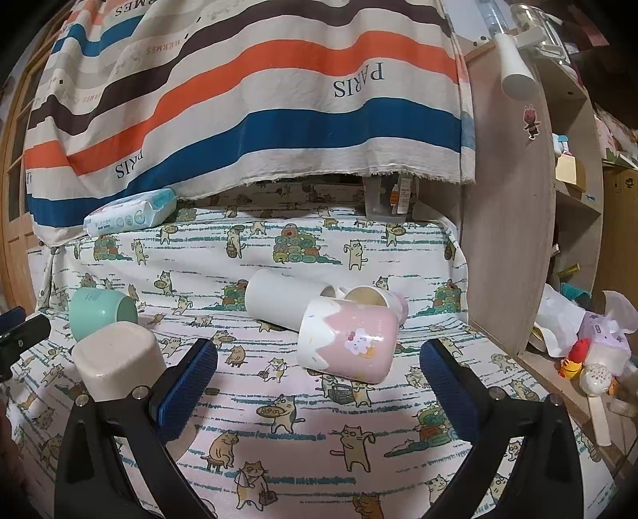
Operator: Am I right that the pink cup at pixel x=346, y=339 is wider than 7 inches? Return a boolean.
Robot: False
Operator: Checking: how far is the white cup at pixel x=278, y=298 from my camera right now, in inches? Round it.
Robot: 13 inches
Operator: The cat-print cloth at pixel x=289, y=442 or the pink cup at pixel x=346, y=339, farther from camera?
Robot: The pink cup
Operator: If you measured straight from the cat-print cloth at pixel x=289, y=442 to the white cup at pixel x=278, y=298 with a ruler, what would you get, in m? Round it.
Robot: 0.20 metres
